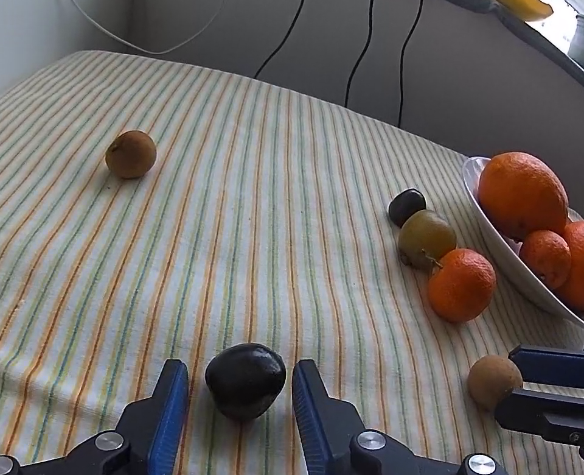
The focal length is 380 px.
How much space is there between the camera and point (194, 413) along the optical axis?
4.35 inches

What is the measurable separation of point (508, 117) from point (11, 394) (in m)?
0.65

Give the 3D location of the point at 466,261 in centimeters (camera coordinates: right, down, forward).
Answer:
(8.7, 1.0, 17.1)

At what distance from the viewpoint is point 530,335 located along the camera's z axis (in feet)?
0.66

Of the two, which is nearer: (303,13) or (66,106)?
(66,106)

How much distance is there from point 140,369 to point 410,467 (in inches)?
3.64

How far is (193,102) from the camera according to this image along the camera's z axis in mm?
265

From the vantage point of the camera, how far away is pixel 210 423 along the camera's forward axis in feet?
0.36

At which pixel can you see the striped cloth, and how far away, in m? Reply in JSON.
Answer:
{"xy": [5, 265], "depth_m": 0.121}

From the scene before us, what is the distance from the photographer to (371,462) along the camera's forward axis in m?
0.07

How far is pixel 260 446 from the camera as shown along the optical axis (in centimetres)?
10.9

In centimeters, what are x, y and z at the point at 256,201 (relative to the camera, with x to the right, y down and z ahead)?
(-1.9, -2.0, 20.2)

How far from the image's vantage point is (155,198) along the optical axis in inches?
7.04

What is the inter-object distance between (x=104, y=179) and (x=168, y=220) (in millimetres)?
47

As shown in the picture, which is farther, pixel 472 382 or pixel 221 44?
pixel 221 44

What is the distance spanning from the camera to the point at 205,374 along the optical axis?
0.12 meters

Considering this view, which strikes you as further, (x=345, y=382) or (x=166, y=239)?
(x=166, y=239)

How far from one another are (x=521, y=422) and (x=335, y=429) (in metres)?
0.10
